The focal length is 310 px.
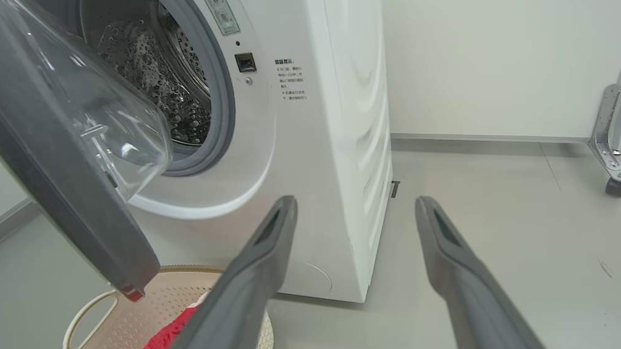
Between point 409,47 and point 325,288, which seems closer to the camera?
point 325,288

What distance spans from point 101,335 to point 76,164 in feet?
1.447

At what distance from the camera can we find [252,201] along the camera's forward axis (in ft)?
1.589

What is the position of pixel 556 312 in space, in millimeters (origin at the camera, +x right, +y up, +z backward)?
(442, -247, -473)

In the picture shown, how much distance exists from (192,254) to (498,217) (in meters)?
0.715

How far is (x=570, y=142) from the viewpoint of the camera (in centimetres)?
80.4

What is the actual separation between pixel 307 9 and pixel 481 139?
0.787 m

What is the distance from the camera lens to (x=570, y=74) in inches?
28.44

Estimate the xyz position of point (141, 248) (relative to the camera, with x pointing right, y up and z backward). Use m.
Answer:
(-0.150, -0.066, -0.278)

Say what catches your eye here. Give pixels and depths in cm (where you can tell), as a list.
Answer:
- cream basket (90, 320)
- washing machine door (41, 141): 21.5 cm

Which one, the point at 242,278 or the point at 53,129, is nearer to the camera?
the point at 242,278

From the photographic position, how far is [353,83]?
1.502ft

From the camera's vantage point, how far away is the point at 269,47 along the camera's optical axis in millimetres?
351

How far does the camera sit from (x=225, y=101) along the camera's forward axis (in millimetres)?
425

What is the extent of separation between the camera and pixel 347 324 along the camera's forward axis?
1.828 ft

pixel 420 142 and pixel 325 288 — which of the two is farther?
pixel 420 142

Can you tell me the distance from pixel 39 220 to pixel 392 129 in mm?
1257

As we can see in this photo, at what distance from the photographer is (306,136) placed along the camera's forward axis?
0.391 meters
